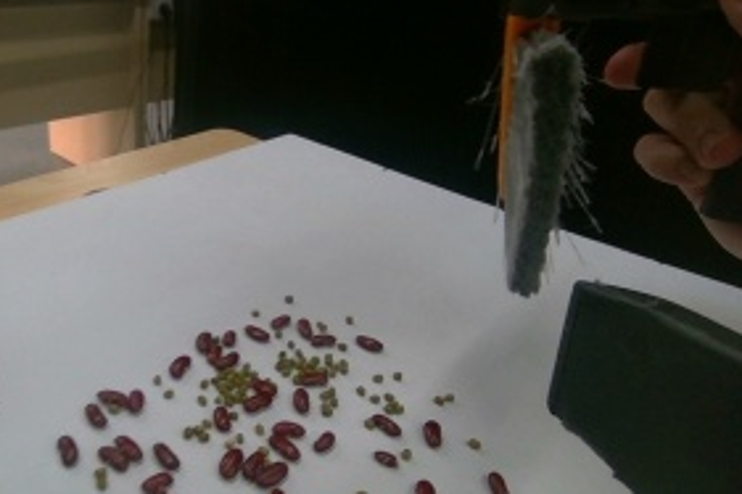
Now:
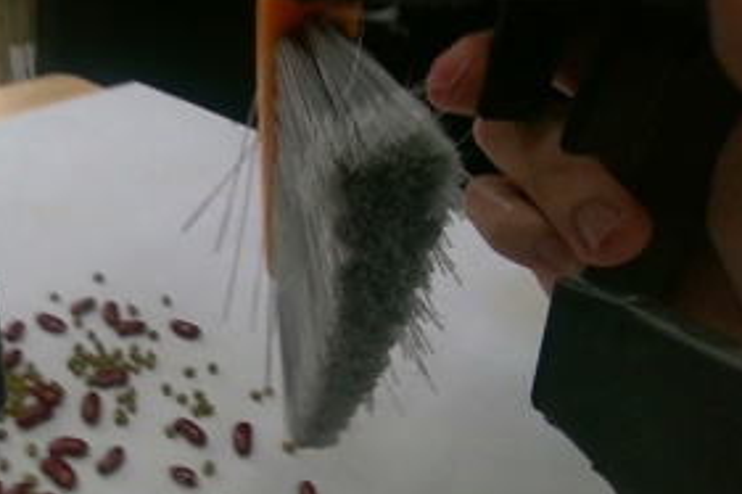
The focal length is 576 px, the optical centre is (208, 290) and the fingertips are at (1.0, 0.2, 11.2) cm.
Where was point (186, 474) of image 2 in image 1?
[387, 457]
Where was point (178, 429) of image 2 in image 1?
[375, 422]
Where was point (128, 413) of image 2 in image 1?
[331, 407]
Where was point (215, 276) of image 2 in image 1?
[391, 300]
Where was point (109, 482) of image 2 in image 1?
[324, 458]
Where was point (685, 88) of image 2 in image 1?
out of view
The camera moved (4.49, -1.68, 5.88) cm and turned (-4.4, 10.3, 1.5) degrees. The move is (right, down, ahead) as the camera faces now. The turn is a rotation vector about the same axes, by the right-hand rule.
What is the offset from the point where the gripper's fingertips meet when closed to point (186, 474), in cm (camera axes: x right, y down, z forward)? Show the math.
In image 1: (387, 457)
Lens distortion: small
Corrected for the turn = (387, 457) rotated by (4.4, -10.3, -1.5) degrees = (280, 401)
Shift in x = 280 − 186 = 94 px
Pixels from centre = 280 − 208 = 72 px
Depth = (focal length × move right − pixels from centre × move ahead) / shift = (576 × 4.49 − 72 × 5.88) / 94 = (2586.24 − 423.36) / 94 = 2162.88 / 94 = 23.0 cm
Right of the camera = (x − centre x) × depth / focal length = (186 − 208) × 23.0 / 576 = -0.9 cm
Down from the camera = (y − centre y) × depth / focal length = (474 − 290) × 23.0 / 576 = 7.3 cm
From the fingertips = (right, down, depth) − fingertips = (-0.9, 7.3, 23.0) − (1.0, 0.2, 11.2) = (-1.9, 7.1, 11.8) cm
If I closed now, would that point be between the fingertips? no
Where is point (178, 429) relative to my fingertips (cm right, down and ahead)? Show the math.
In image 1: (375, 422)
Lens distortion: small
Corrected for the turn = (375, 422) rotated by (4.4, -10.3, -1.5) degrees = (268, 369)
Shift in x = 268 − 178 = 90 px
Pixels from centre = 268 − 208 = 60 px
Depth = (focal length × move right − pixels from centre × move ahead) / shift = (576 × 4.49 − 60 × 5.88) / 90 = (2586.24 − 352.8) / 90 = 2233.44 / 90 = 24.8 cm
Right of the camera = (x − centre x) × depth / focal length = (178 − 208) × 24.8 / 576 = -1.3 cm
Down from the camera = (y − centre y) × depth / focal length = (429 − 290) × 24.8 / 576 = 6.0 cm
From the fingertips = (right, down, depth) − fingertips = (-1.3, 6.0, 24.8) − (1.0, 0.2, 11.2) = (-2.3, 5.8, 13.6) cm
If I closed now, would that point be between the fingertips? no
